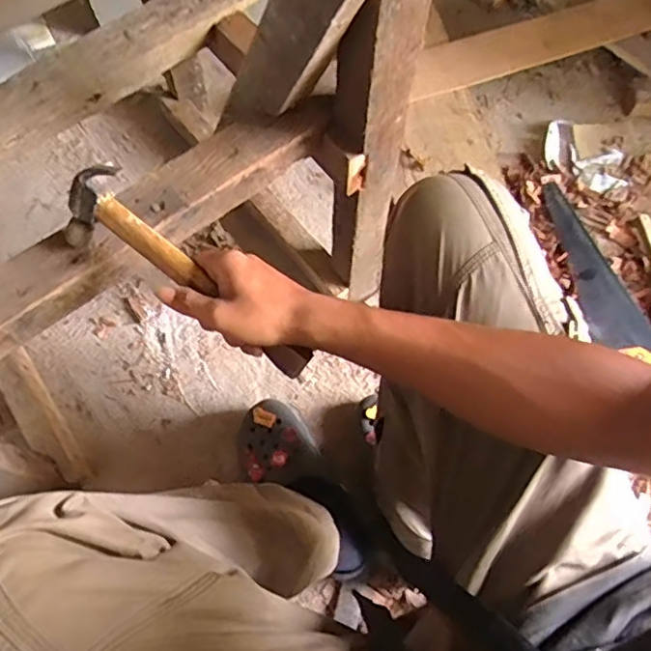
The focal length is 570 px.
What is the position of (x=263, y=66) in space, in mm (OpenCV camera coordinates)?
(-55, -228, 506)

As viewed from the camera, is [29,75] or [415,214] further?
[29,75]

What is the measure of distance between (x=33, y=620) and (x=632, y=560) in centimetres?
41.2

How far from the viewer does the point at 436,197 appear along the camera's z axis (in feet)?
1.647

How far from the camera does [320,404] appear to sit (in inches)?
33.59

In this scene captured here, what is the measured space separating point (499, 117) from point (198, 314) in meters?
0.802

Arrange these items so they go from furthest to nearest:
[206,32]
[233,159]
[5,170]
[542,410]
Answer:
[5,170]
[206,32]
[233,159]
[542,410]

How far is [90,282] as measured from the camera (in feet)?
1.732

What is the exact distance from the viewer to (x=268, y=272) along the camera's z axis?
467 millimetres

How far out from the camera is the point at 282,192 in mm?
985

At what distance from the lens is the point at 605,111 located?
1040 mm

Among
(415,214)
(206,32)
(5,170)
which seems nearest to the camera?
(415,214)

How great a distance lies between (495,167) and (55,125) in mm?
685

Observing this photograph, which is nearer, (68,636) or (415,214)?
(68,636)

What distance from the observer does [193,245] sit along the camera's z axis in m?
0.937

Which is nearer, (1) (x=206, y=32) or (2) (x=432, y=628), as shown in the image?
(2) (x=432, y=628)

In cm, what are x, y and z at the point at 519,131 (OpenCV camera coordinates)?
(35.0, -35.0, 104.0)

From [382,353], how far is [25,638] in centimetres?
28.5

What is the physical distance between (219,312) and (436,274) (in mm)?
186

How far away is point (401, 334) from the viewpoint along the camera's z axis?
1.400ft

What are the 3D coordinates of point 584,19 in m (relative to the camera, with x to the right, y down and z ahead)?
(0.463, -0.546, 1.027)

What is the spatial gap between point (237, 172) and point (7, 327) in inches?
9.81

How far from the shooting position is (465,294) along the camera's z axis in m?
0.478
